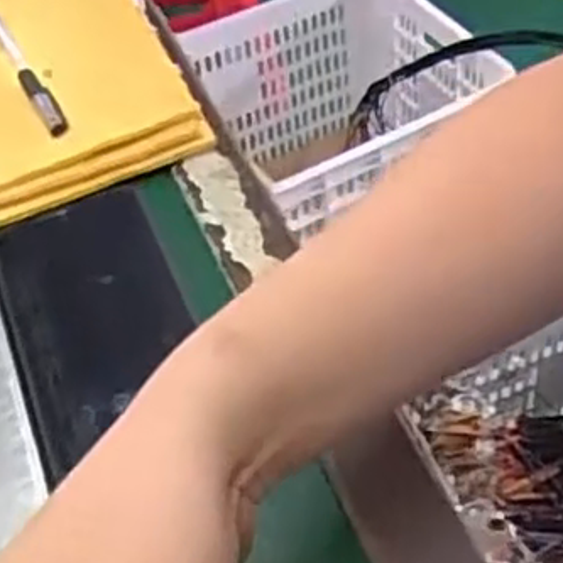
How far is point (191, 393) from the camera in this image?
310mm

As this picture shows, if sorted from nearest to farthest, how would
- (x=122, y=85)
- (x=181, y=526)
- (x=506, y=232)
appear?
1. (x=181, y=526)
2. (x=506, y=232)
3. (x=122, y=85)

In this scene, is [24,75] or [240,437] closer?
[240,437]

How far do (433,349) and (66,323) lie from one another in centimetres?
19.8

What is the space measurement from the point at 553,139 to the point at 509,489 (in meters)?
0.61

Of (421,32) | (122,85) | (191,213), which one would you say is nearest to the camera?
(191,213)

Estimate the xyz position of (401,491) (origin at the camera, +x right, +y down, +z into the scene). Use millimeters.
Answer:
(48, 84, 412)

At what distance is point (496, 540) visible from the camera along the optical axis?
83.3 centimetres

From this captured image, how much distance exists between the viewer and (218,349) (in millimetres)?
317

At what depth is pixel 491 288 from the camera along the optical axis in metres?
0.37

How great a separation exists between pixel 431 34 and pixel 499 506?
854mm

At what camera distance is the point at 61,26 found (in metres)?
0.66

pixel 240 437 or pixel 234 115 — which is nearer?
pixel 240 437

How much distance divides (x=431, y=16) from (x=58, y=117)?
105.5 centimetres

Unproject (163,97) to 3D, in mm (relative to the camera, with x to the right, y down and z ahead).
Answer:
(-70, -110, 605)

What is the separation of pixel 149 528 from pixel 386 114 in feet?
4.46

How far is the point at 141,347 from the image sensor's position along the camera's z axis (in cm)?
48.8

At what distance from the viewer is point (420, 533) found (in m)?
0.40

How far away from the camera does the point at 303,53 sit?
1.68m

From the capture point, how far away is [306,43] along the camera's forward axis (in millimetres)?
1671

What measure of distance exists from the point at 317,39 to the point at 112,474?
1.45 m

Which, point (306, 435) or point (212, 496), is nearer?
point (212, 496)

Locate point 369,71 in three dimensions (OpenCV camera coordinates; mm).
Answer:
(152, -365, 1743)
